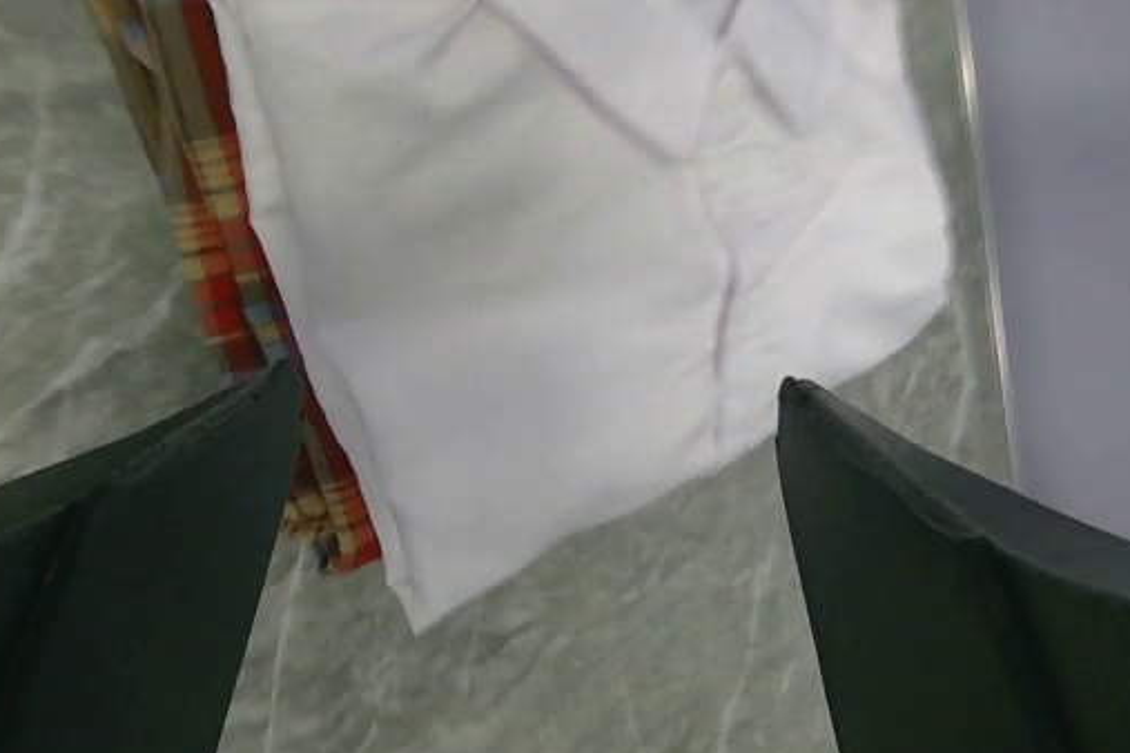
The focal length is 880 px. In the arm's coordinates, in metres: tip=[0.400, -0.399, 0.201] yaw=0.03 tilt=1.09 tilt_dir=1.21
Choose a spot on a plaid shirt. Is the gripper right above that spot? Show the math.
Plaid shirt: at (197, 174)
Where the gripper would land: (252, 371)
Gap right in the picture ≈ -0.027 m
Gap up in the picture ≈ 0.057 m
Picture right, in the arm's axes = (cos(yaw), sin(yaw)) = (cos(0.03), sin(0.03)) = (1.000, 0.030)
Picture up, in the arm's axes = (-sin(yaw), cos(yaw)) = (-0.030, 1.000)
Move = gap right * picture right + gap up * picture up = -0.027 * (1.000, 0.030) + 0.057 * (-0.030, 1.000) = (-0.029, 0.056) m
New position = tip + move = (0.400, -0.399) + (-0.029, 0.056) = (0.371, -0.343) m
Length of the move = sqrt((-0.029)^2 + 0.056^2) = 0.063 m
Lined up (within 0.02 m)? 0.063 >= 0.02, so no
